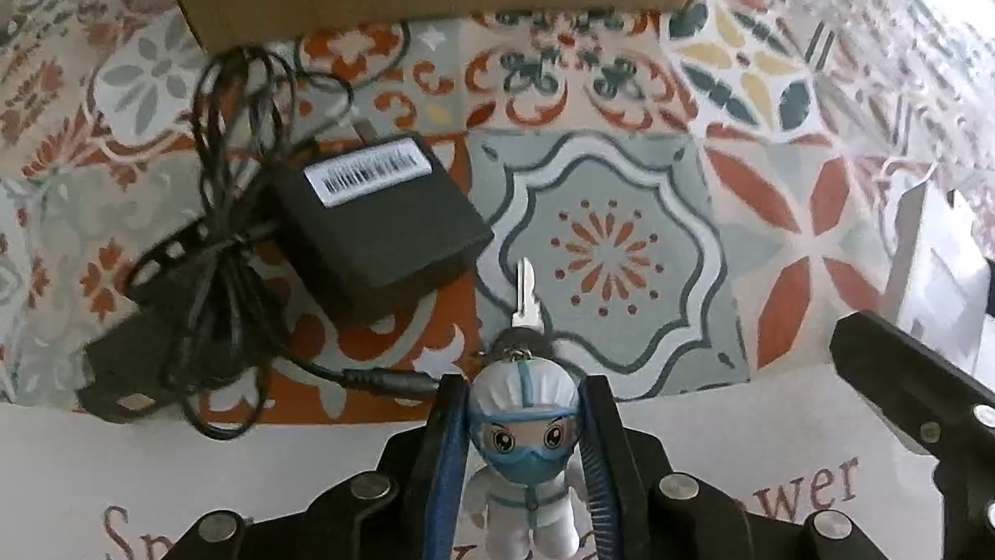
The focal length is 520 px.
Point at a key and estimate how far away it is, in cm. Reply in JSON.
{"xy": [526, 297], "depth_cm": 16.6}
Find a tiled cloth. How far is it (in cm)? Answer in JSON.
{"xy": [770, 195], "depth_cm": 19.8}
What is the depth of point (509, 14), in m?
0.213
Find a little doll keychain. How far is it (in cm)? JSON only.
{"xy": [524, 466], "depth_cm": 10.2}
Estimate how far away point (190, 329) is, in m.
0.104
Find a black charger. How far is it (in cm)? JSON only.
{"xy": [383, 220], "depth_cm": 13.0}
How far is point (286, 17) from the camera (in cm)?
17.7
